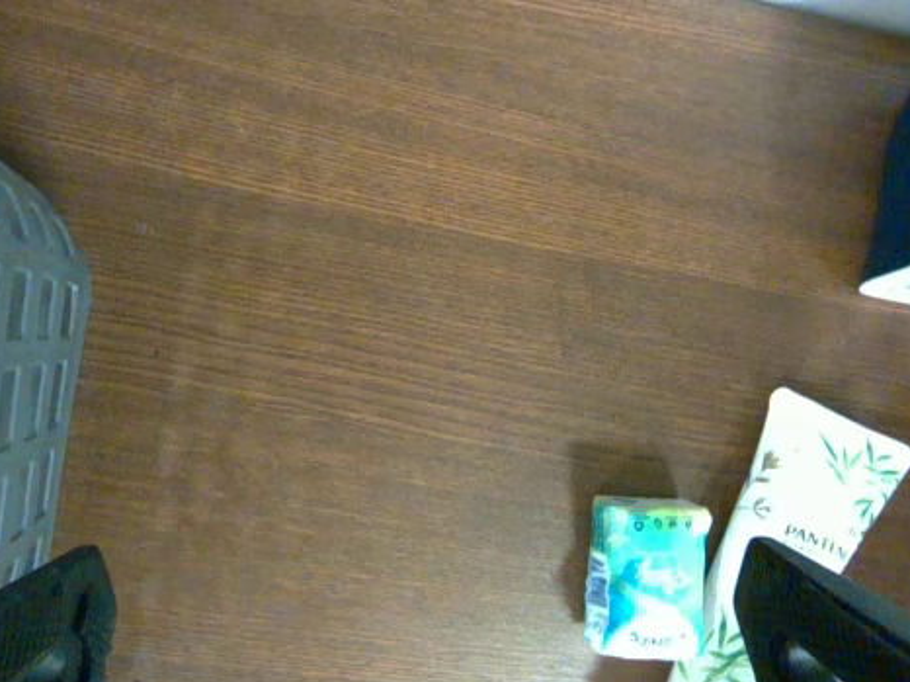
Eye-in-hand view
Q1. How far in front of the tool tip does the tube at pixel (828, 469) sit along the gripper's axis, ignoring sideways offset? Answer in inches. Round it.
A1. 7

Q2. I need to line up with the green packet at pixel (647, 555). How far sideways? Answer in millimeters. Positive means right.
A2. 103

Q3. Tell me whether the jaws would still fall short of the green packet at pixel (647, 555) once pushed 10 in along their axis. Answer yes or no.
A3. no

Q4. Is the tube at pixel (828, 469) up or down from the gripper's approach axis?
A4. down

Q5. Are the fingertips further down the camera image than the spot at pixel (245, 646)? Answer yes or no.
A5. no

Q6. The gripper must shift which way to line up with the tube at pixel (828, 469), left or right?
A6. right

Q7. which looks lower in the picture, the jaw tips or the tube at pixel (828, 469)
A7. the jaw tips

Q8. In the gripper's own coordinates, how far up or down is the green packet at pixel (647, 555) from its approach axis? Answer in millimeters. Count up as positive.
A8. -145

